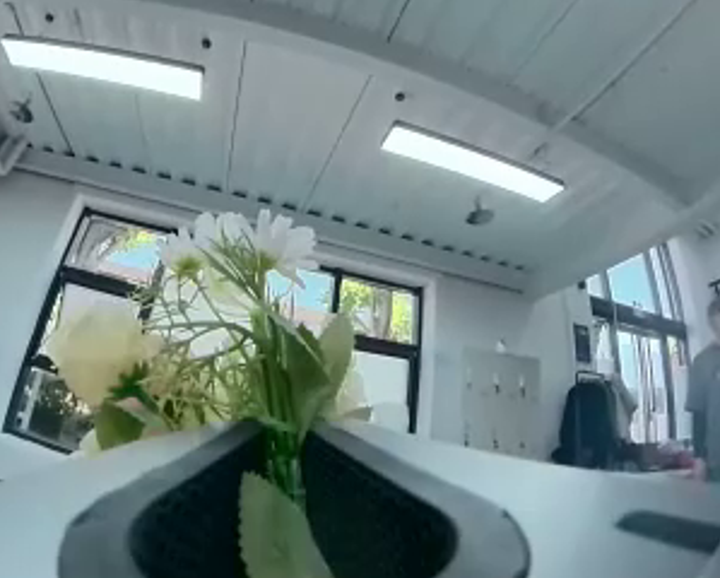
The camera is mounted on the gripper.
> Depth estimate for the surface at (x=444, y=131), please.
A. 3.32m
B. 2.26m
B.
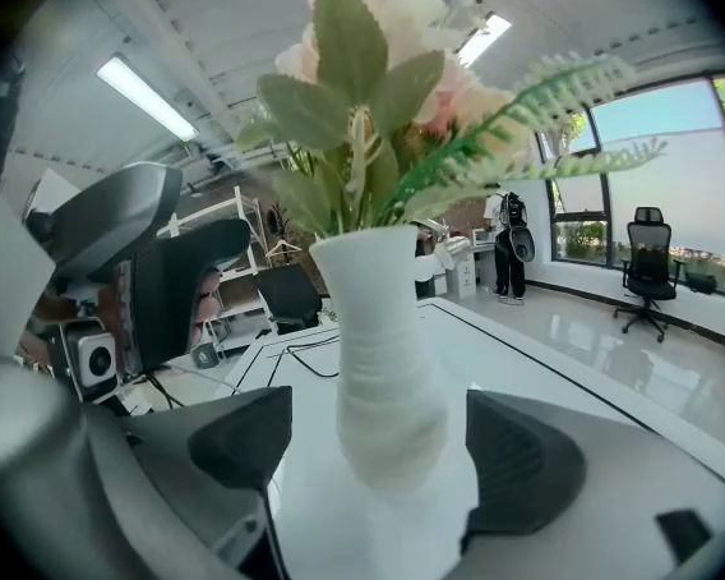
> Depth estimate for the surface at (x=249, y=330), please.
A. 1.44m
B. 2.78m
B.
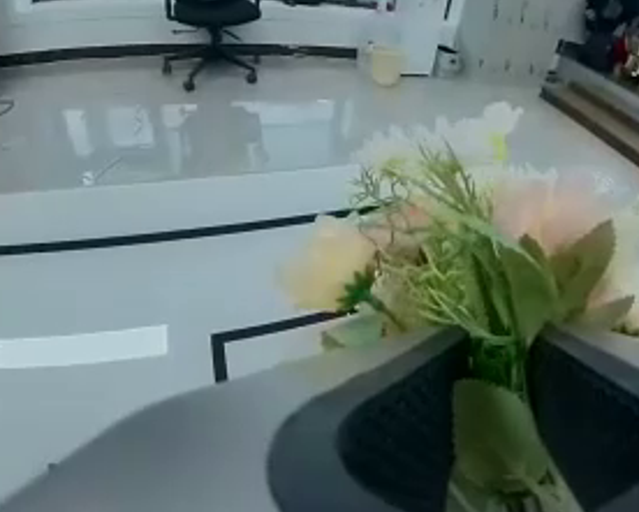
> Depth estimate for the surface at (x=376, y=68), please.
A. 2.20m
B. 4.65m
A.
